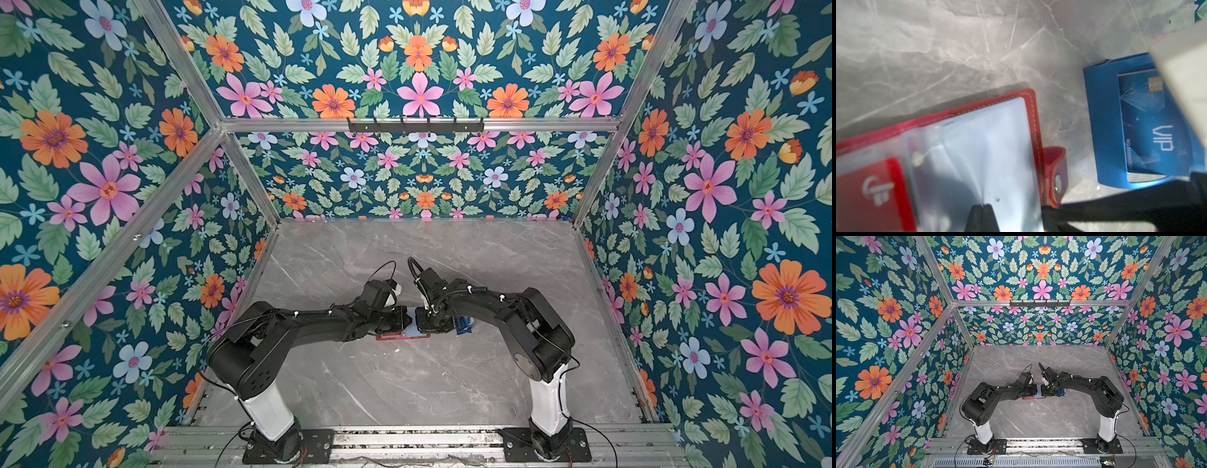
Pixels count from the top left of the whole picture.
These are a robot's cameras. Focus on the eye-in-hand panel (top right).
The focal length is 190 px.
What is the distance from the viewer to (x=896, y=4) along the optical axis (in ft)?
0.23

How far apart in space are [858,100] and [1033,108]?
9.7cm

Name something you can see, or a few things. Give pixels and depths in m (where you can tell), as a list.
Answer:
- red credit card [840, 215]
- navy credit card [1149, 124]: 0.183 m
- small blue tray [1103, 117]: 0.183 m
- card holder [1033, 124]: 0.130 m

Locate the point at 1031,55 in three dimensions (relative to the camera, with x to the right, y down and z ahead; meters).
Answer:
(0.005, -0.038, 0.130)

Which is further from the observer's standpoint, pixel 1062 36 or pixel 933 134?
pixel 1062 36

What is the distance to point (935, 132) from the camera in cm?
8.3

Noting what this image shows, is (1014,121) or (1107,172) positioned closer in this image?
(1014,121)

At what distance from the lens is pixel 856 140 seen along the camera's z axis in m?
0.06

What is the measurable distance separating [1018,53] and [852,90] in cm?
9.0

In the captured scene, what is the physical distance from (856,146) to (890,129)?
1.3 centimetres

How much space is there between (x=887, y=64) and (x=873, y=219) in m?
0.06

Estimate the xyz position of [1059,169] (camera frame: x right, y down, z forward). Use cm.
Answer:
(2.4, 3.4, 14.0)

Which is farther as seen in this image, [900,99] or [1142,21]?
[1142,21]

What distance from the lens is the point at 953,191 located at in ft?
0.29

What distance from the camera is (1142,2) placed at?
0.27 metres

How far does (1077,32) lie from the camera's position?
0.555 feet

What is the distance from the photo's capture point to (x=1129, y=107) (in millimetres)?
184

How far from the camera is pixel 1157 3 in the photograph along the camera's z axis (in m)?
0.32
